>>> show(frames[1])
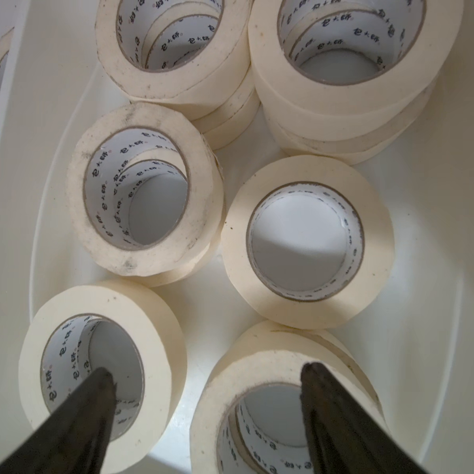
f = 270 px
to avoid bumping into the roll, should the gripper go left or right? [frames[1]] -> Right.
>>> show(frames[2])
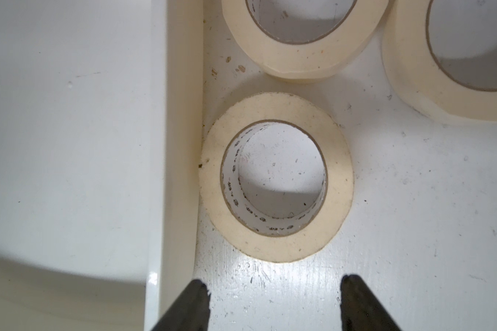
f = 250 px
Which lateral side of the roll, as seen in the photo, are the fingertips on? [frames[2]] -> Left.
